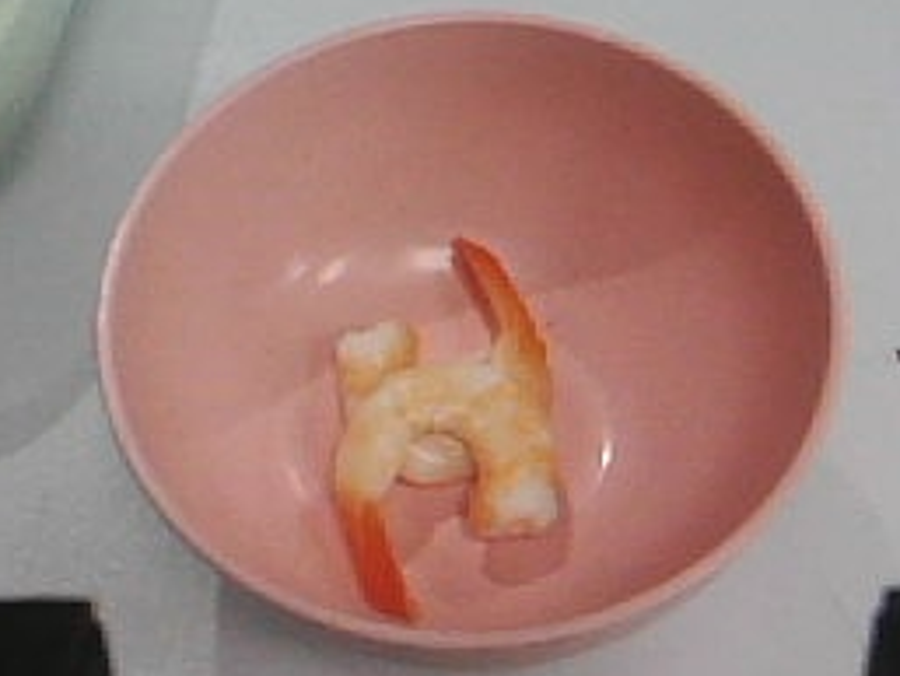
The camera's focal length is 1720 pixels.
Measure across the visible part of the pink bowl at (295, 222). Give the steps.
Real size ≈ 13.4 cm
Edge pixels: (99, 332), (842, 332)
Size in the image = 842 - 99 = 743 px
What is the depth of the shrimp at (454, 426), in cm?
34.6
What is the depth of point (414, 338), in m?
0.36
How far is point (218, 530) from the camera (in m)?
0.31
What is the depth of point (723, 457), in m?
0.33
